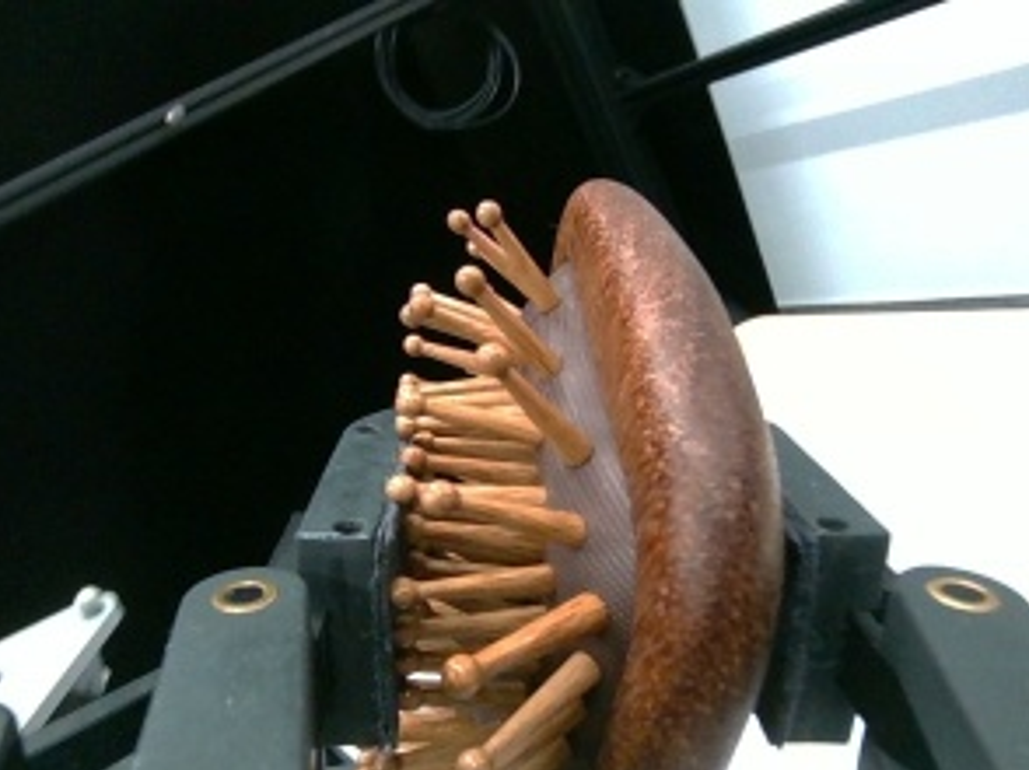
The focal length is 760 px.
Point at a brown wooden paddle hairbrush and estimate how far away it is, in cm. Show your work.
Position in the image: (586, 488)
Edges: (392, 499), (779, 537)
Span in pixels = √((779 - 392)² + (537 - 499)²) = 389 px
Physical span ≈ 4.3 cm
Distance = focal length × physical span / span in pixels = 760 × 4.3 / 389 = 8.4 cm
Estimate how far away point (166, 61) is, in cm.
112.3
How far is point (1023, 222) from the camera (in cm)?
127.2
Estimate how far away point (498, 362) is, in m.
0.10
